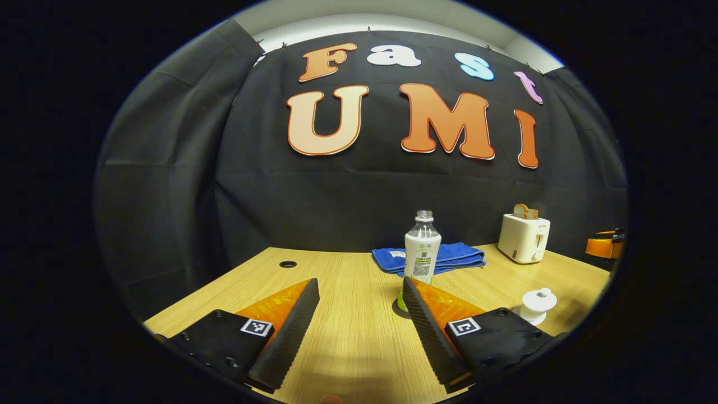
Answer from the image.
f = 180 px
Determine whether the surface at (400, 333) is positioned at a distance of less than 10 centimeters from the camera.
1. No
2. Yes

1

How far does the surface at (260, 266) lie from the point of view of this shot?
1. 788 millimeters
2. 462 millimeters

2

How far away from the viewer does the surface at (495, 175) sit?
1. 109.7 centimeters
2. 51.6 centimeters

2

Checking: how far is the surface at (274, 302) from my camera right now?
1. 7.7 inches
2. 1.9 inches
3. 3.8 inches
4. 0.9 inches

3

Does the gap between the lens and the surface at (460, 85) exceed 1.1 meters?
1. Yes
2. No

2

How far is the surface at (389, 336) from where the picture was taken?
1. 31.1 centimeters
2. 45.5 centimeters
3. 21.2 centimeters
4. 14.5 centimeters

3

